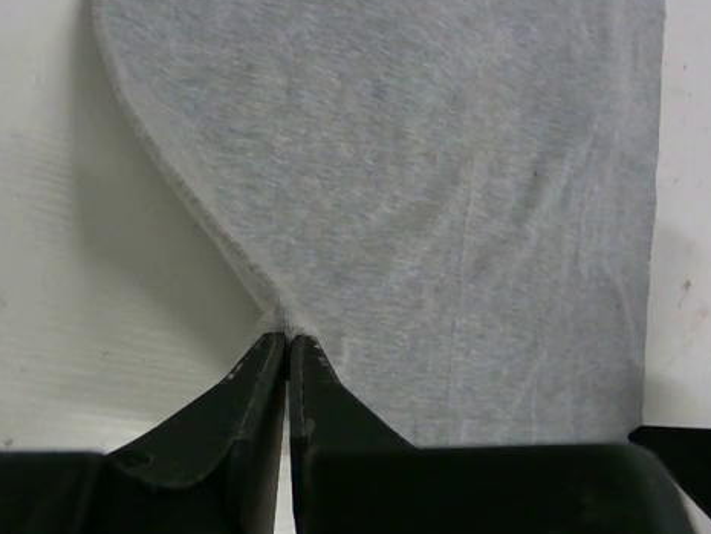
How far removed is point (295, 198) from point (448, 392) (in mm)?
120

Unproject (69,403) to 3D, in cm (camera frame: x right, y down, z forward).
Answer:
(-9.9, 4.7, 19.8)

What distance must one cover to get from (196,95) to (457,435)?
19.5 cm

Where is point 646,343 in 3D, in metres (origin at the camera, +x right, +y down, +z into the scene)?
(0.194, 0.052, 0.413)

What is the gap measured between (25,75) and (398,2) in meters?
0.17

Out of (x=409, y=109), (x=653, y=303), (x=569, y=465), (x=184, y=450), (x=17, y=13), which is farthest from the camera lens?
(x=653, y=303)

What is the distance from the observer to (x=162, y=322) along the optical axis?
0.716 feet

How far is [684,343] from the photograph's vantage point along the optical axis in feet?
1.45

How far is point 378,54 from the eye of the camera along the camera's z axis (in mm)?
276

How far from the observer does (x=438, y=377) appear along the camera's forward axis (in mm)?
285

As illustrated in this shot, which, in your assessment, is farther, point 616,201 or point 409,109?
point 616,201

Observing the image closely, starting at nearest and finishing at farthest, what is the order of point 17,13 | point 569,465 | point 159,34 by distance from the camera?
point 569,465 → point 17,13 → point 159,34

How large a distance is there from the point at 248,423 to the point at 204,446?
1.3 centimetres

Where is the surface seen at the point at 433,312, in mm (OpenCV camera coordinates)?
(36, 22, 286)

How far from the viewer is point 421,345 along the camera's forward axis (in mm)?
281

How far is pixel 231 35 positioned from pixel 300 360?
0.539 feet

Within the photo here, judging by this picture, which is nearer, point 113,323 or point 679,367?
point 113,323

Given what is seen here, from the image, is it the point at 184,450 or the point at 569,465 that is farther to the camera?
the point at 184,450

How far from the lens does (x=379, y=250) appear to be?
27.0 centimetres

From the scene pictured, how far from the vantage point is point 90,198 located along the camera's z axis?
0.20 metres

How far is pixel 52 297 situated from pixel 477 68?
0.23 metres

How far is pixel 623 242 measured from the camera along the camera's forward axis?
393 millimetres

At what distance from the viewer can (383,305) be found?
270 mm
